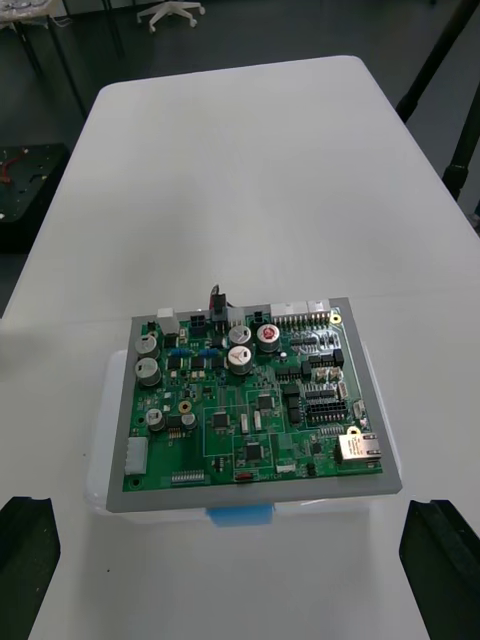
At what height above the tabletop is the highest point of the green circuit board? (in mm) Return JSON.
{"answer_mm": 156}
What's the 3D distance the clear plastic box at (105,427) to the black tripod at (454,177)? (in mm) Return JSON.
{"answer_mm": 980}
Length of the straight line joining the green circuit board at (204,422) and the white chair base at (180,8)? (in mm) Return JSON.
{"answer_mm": 4771}
